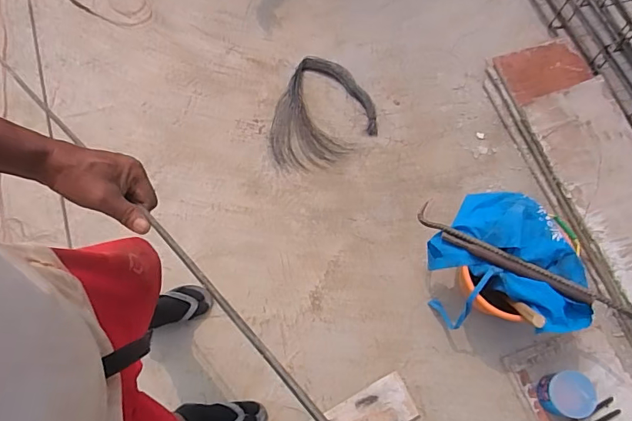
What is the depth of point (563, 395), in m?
1.196
